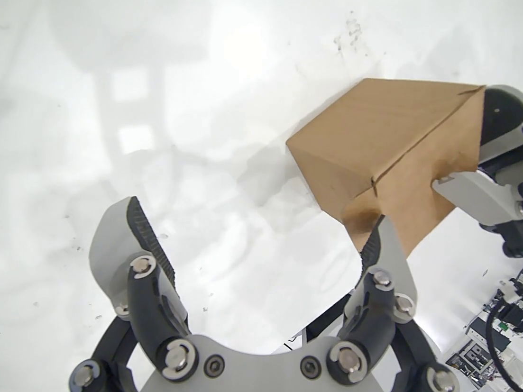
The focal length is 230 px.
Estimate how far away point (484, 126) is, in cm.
13.8
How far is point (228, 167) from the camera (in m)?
0.155
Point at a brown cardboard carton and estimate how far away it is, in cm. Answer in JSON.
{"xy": [369, 156], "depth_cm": 11.3}
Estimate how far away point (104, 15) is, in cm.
9.4
